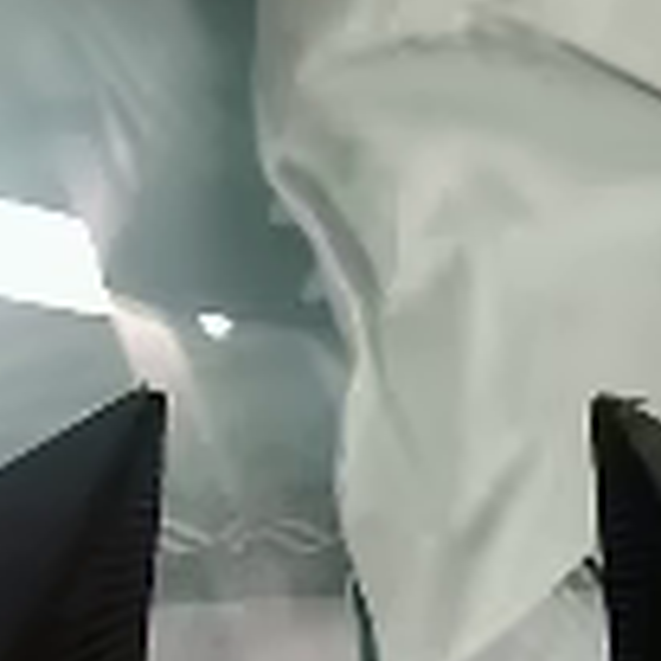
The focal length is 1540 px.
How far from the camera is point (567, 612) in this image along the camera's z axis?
404mm

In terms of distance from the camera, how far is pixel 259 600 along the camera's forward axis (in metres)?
0.318

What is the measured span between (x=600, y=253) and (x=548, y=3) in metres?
0.065

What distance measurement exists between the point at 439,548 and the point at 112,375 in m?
0.094

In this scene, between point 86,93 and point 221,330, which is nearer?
point 86,93

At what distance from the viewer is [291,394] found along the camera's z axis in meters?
0.275

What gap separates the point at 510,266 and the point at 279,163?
62 mm

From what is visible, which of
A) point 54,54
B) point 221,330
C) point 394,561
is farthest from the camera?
point 394,561

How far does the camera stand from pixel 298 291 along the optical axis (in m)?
0.256

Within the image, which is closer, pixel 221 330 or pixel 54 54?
pixel 54 54

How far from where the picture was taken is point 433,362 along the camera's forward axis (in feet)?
0.921

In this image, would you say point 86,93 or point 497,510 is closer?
point 86,93

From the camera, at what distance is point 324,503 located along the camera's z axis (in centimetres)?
30.6

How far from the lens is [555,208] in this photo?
274 millimetres

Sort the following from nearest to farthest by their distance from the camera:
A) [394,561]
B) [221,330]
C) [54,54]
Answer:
[54,54]
[221,330]
[394,561]

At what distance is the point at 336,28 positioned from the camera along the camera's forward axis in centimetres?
22.0

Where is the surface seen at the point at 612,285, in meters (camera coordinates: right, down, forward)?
(0.056, -0.009, 0.302)

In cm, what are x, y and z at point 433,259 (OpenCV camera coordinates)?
(1.8, -1.2, 26.6)

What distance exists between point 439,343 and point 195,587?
0.068 metres

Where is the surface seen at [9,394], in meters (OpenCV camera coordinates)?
(-0.048, 0.009, 0.234)

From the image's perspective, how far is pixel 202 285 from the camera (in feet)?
0.794
